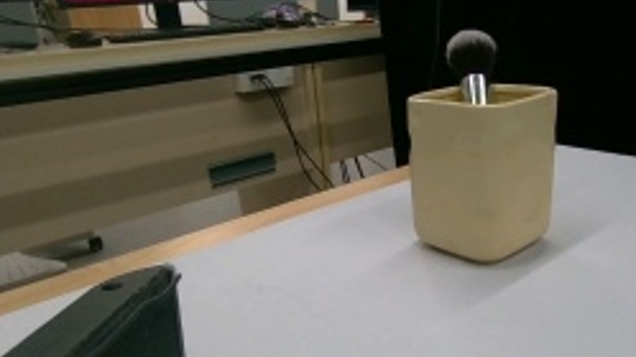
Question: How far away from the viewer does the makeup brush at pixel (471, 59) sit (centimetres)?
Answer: 40.3 centimetres.

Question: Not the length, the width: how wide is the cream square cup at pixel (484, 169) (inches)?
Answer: 3.9 inches.

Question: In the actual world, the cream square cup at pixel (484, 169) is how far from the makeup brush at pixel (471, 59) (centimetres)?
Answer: 10.2 centimetres.

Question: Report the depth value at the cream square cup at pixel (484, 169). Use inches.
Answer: 13.8 inches.

